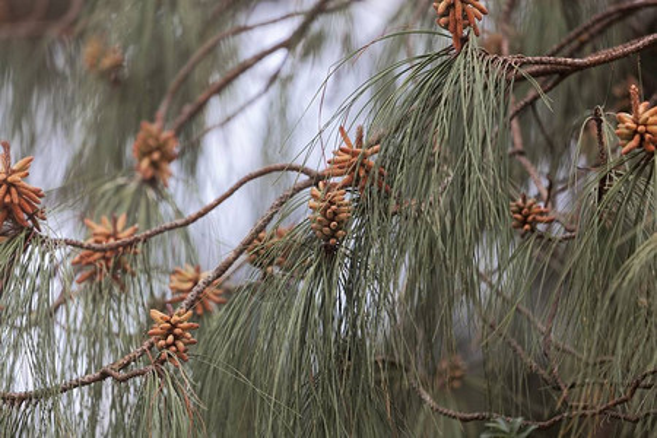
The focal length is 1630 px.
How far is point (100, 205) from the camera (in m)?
1.761
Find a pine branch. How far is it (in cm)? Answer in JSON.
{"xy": [191, 216], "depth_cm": 145.8}
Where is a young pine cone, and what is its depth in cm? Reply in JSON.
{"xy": [107, 257], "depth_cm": 149.8}
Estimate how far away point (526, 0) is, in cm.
184.3
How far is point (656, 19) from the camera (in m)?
1.927
